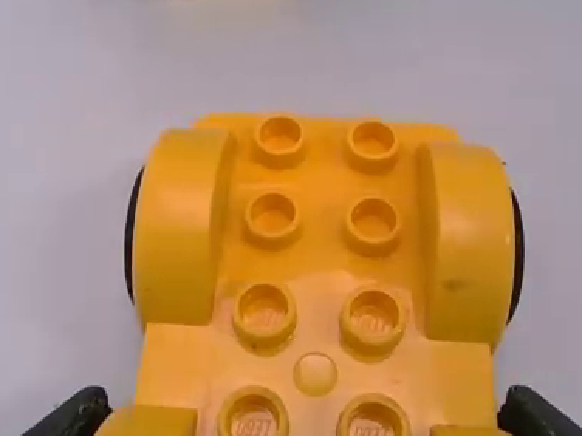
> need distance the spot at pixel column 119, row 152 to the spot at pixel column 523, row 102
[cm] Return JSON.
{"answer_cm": 9.5}
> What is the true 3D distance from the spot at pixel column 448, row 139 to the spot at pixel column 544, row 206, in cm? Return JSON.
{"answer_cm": 3.3}
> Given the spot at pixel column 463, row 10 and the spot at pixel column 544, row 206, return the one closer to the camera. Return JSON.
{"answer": "spot at pixel column 544, row 206"}
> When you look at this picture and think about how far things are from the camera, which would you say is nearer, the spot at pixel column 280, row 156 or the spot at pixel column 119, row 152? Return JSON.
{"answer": "spot at pixel column 280, row 156"}
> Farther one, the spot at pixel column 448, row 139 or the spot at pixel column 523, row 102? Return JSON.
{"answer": "spot at pixel column 523, row 102"}
